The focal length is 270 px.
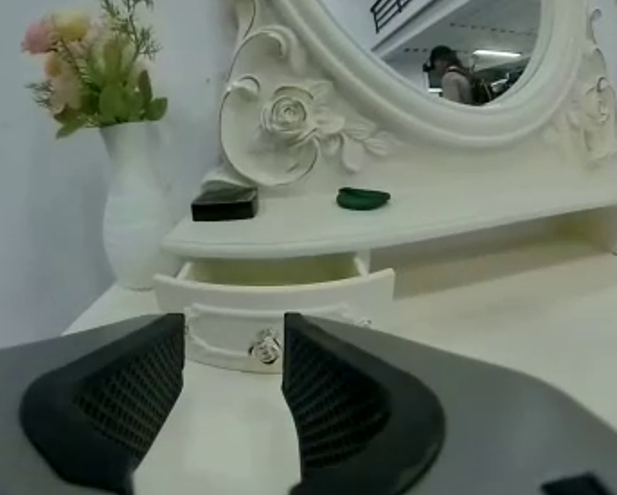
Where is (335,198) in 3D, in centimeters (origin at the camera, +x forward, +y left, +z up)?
(30.3, -3.1, 5.2)

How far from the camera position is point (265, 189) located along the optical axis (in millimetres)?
310

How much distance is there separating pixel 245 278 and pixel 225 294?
0.057 meters

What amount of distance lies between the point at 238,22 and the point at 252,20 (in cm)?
2.0

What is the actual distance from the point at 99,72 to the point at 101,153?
19.0 cm

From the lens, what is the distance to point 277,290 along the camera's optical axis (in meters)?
0.179

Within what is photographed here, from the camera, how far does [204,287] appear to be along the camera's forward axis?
0.593 feet

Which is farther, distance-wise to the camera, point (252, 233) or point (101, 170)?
point (101, 170)

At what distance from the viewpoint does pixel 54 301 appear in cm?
41.5

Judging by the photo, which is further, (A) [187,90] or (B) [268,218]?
(A) [187,90]

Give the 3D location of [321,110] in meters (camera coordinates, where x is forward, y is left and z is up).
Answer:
(0.283, -0.020, 0.150)

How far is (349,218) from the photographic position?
25.1 cm

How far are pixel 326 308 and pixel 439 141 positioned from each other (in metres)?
0.249

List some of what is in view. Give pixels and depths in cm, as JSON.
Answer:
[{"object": "drawer", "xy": [272, 294], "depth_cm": 17.8}]

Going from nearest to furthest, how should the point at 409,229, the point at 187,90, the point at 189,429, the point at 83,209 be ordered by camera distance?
the point at 189,429
the point at 409,229
the point at 187,90
the point at 83,209

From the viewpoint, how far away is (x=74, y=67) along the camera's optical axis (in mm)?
147

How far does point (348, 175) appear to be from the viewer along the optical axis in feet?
1.051

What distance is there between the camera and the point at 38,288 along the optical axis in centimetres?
40.1
